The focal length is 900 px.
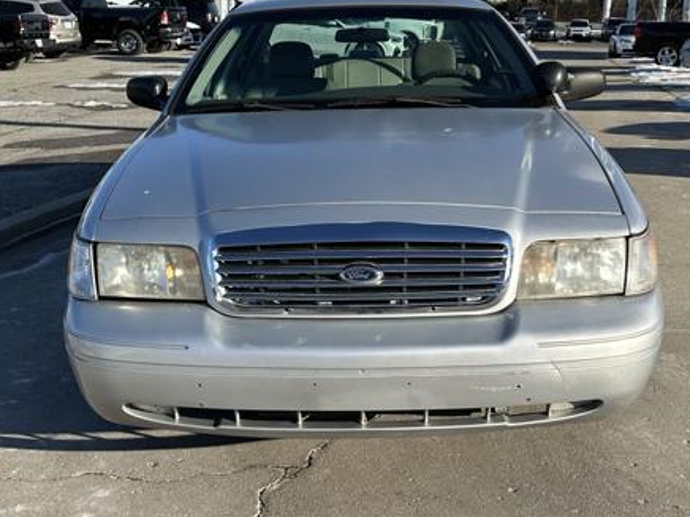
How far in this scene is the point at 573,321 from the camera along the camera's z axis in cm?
274

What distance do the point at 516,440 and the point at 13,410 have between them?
2061mm

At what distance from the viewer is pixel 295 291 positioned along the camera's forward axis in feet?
9.02

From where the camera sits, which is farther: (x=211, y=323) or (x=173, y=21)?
(x=173, y=21)

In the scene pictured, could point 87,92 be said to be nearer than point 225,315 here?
No

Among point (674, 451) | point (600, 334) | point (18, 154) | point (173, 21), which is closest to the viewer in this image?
point (600, 334)

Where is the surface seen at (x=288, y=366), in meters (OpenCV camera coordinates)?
(-0.16, 0.31, 2.66)

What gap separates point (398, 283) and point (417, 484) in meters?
0.85

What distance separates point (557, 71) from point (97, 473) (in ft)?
8.64

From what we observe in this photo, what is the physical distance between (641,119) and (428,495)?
11752mm

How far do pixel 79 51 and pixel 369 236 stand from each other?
3060cm

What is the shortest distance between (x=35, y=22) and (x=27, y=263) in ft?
61.8

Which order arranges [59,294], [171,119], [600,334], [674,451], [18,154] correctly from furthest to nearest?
[18,154]
[59,294]
[171,119]
[674,451]
[600,334]

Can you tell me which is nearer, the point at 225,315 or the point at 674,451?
the point at 225,315

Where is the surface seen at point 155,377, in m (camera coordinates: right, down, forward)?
(-0.57, 0.36, 2.75)

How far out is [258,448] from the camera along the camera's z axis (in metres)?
3.46

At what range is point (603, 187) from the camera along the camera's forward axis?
9.95 ft

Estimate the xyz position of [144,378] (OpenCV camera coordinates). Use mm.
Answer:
(-607, 363, 2761)

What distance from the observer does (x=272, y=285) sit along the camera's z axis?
2749 millimetres

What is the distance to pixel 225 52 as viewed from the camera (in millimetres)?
4644

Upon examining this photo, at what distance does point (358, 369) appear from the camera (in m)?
2.65

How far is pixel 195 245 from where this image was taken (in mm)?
2800

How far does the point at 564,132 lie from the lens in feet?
11.8
